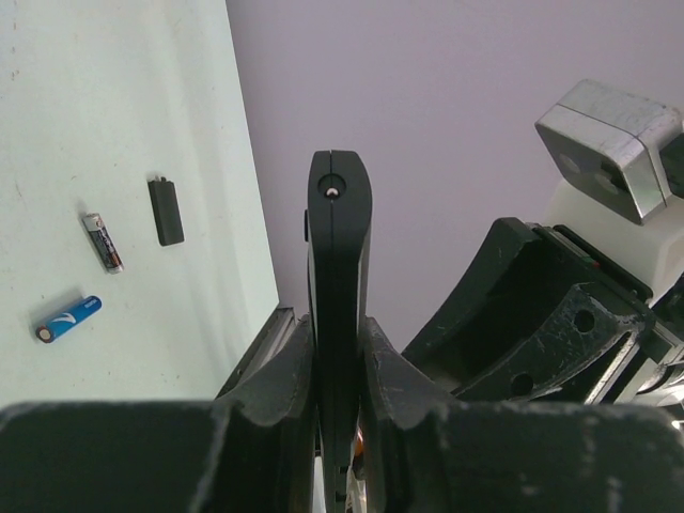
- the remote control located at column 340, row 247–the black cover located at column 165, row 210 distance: 33.1 cm
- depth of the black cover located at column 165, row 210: 36.7 cm
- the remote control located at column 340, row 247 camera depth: 7.9 cm
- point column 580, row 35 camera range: 69.2 cm
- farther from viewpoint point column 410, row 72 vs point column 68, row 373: Point column 410, row 72
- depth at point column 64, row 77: 26.7 cm
